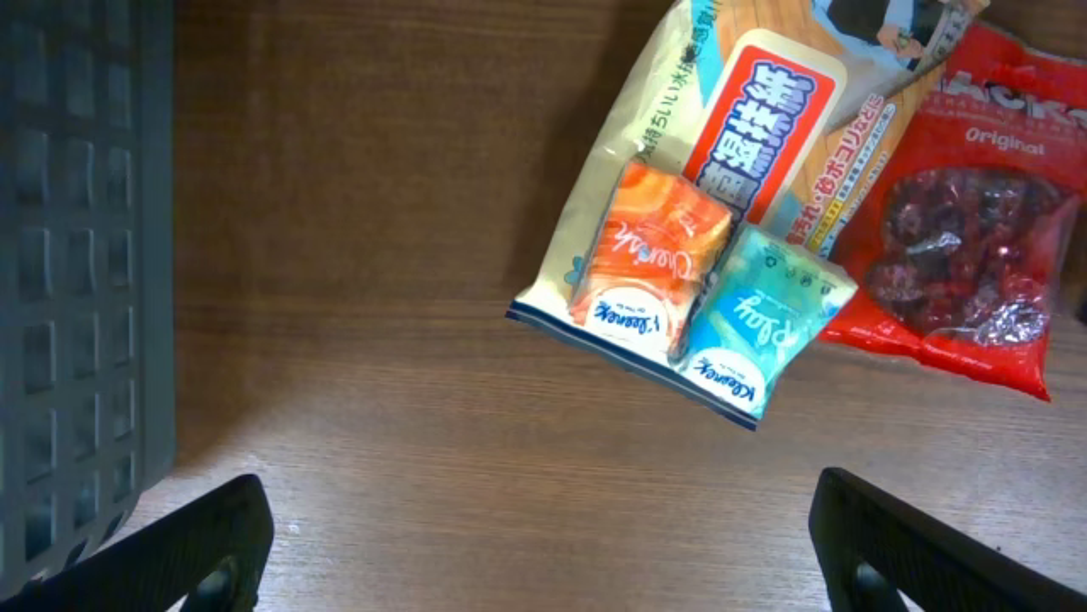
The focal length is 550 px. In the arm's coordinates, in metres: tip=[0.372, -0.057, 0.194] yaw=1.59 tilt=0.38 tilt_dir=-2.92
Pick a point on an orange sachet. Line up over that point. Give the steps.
Orange sachet: at (663, 237)
Spot straight below the gripper: (570, 345)
Offset right in the picture ≈ 0.040 m
Offset up in the picture ≈ 0.052 m
Picture right, in the arm's axes = (cos(yaw), sin(yaw)) = (cos(1.59), sin(1.59)) = (-0.019, 1.000)
Picture up, in the arm's axes = (-sin(yaw), cos(yaw)) = (-1.000, -0.019)
Move = offset right × picture right + offset up × picture up = 0.040 × (-0.019, 1.000) + 0.052 × (-1.000, -0.019) = (-0.053, 0.039) m
Target = tip + move = (0.372, -0.057) + (-0.053, 0.039) = (0.319, -0.018) m
Length of the move = √((-0.053)² + 0.039²) = 0.066 m
Lined up to begin with (within 0.02 m)? 0.066 ≥ 0.02, so no
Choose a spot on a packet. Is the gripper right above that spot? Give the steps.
Packet: at (953, 240)
Spot straight below the gripper: (570, 345)
Offset right in the picture ≈ 0.170 m
Offset up in the picture ≈ 0.053 m
Picture right, in the arm's axes = (cos(yaw), sin(yaw)) = (cos(1.59), sin(1.59)) = (-0.019, 1.000)
Picture up, in the arm's axes = (-sin(yaw), cos(yaw)) = (-1.000, -0.019)
Move = offset right × picture right + offset up × picture up = 0.170 × (-0.019, 1.000) + 0.053 × (-1.000, -0.019) = (-0.056, 0.169) m
Target = tip + move = (0.372, -0.057) + (-0.056, 0.169) = (0.316, 0.112) m
Length of the move = √((-0.056)² + 0.169²) = 0.178 m
Lined up (within 0.02 m)? 0.178 ≥ 0.02, so no
